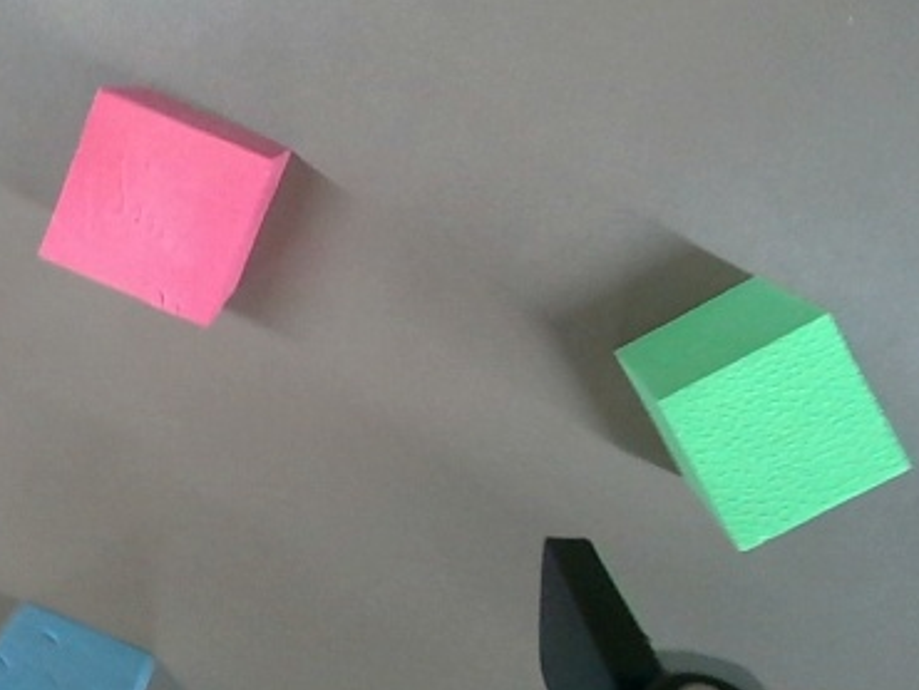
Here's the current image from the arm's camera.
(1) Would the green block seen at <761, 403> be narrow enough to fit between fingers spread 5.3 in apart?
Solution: yes
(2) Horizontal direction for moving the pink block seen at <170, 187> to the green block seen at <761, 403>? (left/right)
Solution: right
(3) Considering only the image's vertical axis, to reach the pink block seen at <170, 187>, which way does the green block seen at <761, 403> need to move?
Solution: up
